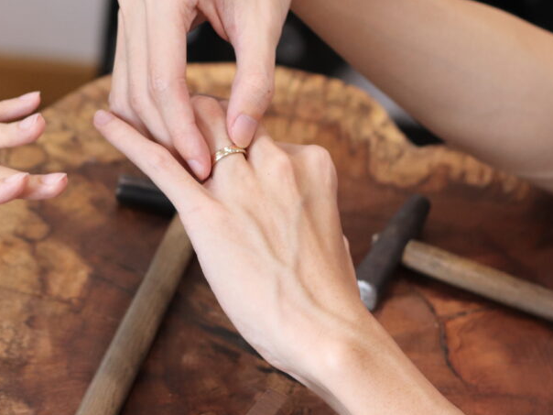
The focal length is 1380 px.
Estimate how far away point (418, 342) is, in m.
0.715
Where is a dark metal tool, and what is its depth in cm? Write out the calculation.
Position in the image: (390, 248)
Edges: (361, 300), (421, 196)
Apparent span = sqrt((421 - 361)**2 + (300 - 196)**2) = 120 px
True span ~ 6.5 cm
Depth = focal length * true span / apparent span = 1380 * 6.5 / 120 = 74.8 cm
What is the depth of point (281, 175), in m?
0.679
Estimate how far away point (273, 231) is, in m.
0.661
